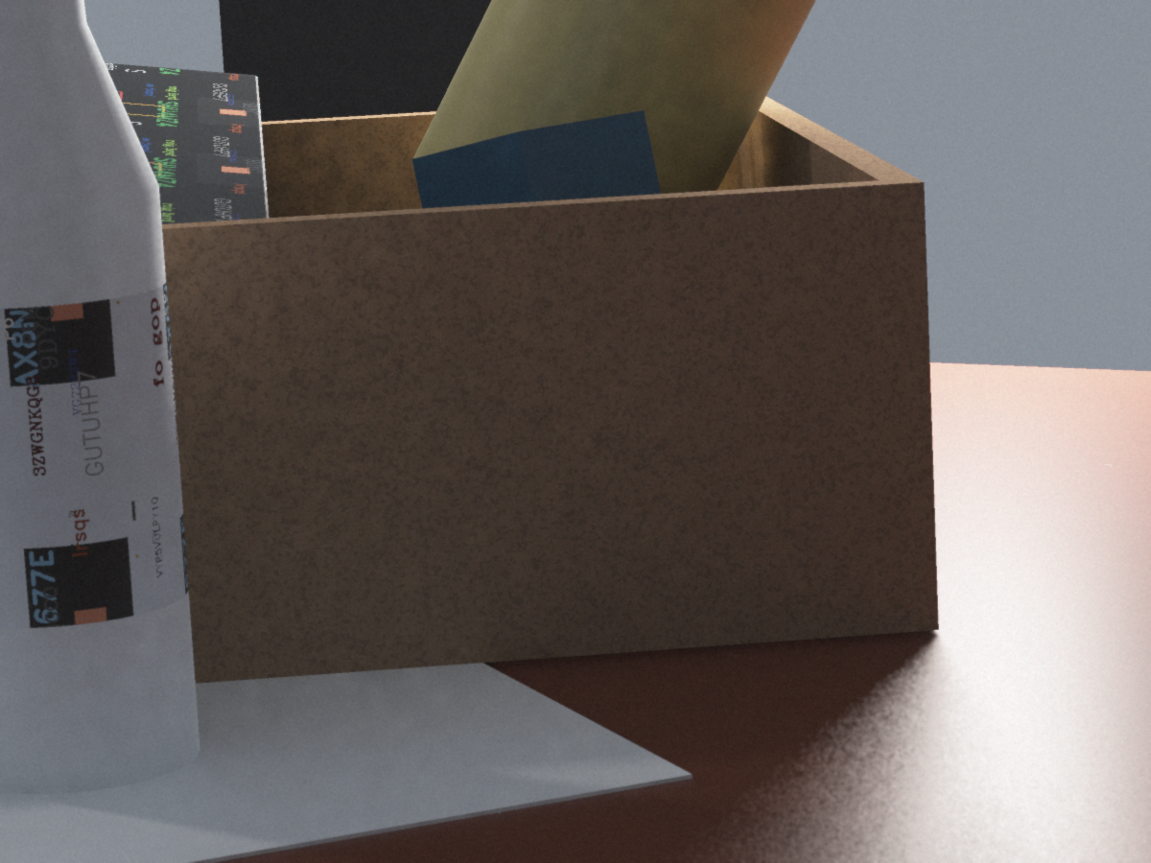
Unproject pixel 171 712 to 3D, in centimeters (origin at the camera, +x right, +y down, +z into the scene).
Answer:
(-9.6, 6.7, 82.3)

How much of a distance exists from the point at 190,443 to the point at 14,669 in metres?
0.109

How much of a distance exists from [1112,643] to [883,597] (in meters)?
0.062

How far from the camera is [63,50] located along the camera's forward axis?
0.797 m

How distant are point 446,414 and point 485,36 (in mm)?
204

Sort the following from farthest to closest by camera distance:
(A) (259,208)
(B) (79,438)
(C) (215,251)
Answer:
1. (A) (259,208)
2. (C) (215,251)
3. (B) (79,438)

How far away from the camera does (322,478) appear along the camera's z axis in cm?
90.1

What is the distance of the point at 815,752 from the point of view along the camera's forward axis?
2.678 ft

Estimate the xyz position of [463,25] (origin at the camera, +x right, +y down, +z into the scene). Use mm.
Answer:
(-137, -497, 4238)

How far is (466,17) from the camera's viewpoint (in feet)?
13.892

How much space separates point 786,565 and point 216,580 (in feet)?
0.493

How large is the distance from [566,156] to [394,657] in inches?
5.85

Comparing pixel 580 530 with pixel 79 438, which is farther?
pixel 580 530

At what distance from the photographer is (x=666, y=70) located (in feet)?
3.420

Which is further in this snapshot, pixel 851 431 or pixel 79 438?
pixel 851 431

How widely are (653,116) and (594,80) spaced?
0.021m

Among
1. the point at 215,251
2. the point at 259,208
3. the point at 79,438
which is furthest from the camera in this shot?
the point at 259,208

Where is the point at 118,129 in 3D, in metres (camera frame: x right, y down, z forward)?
(-0.106, -0.070, 0.804)

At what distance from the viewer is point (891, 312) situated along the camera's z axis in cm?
90.7

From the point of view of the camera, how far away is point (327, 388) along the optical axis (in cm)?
89.7

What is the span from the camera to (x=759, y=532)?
915 mm

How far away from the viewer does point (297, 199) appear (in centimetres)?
117.8

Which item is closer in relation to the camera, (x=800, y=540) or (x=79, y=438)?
(x=79, y=438)
